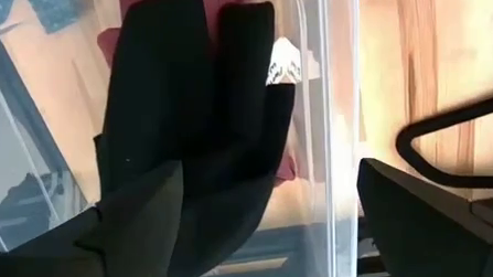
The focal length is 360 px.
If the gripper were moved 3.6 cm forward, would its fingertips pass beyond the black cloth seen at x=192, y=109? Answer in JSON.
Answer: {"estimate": false}
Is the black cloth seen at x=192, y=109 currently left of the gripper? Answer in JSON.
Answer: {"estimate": true}
